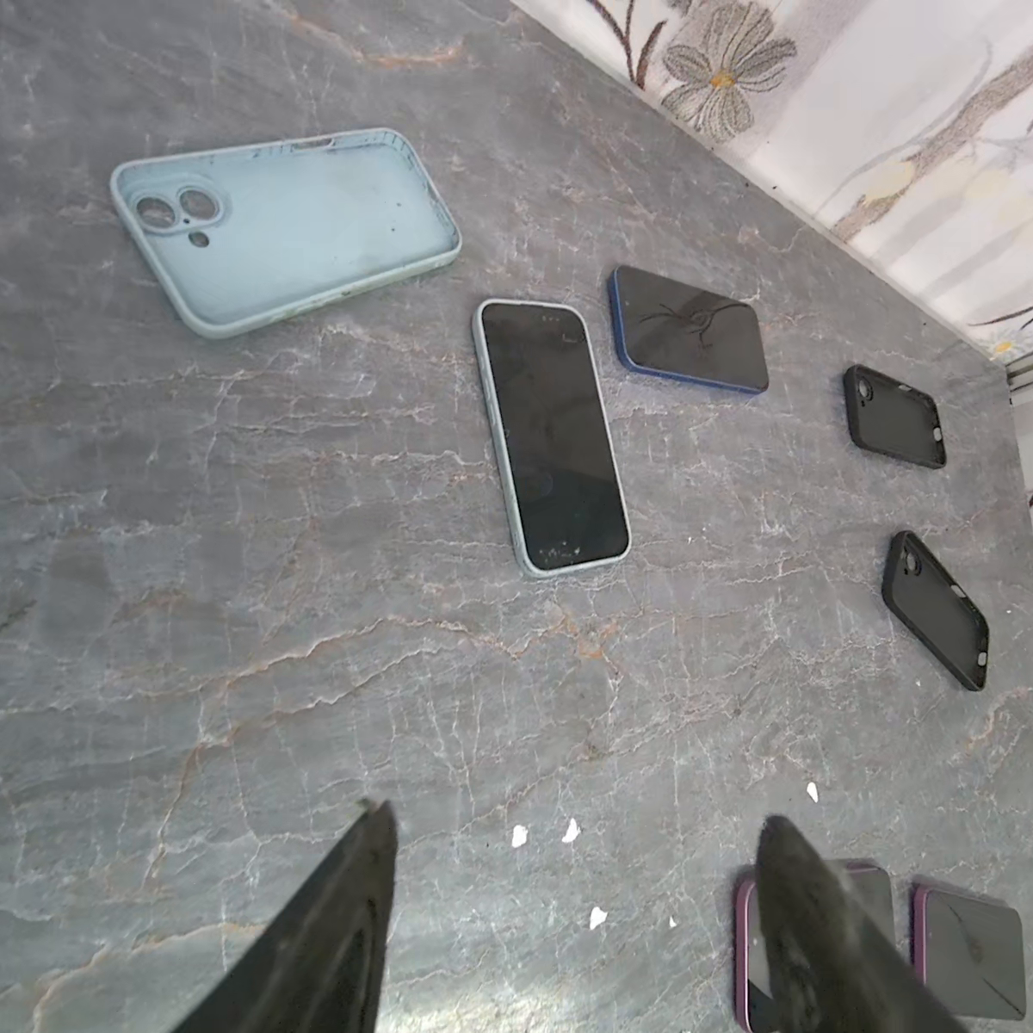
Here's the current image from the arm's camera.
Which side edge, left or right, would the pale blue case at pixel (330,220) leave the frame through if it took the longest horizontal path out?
right
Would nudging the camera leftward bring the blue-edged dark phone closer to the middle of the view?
no
